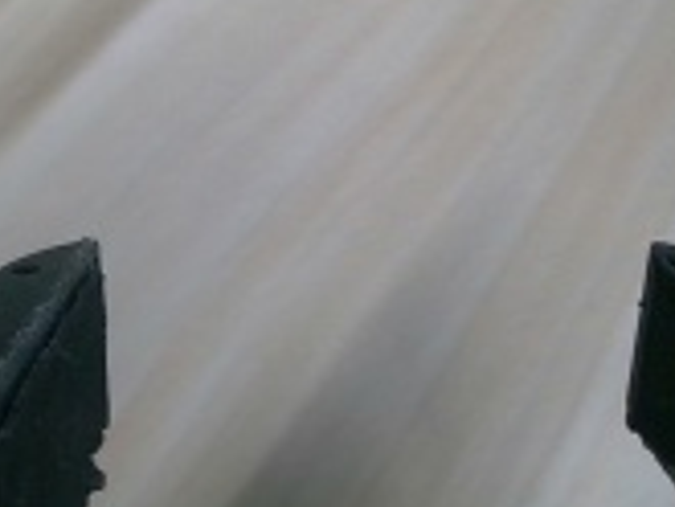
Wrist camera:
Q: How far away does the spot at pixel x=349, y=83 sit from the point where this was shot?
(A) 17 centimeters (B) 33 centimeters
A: A
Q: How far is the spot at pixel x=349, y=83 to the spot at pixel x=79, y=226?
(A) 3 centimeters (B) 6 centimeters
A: B
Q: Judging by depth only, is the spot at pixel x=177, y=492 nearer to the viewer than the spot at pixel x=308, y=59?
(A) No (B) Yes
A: B
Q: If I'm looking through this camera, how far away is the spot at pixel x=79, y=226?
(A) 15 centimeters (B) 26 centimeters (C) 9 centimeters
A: A
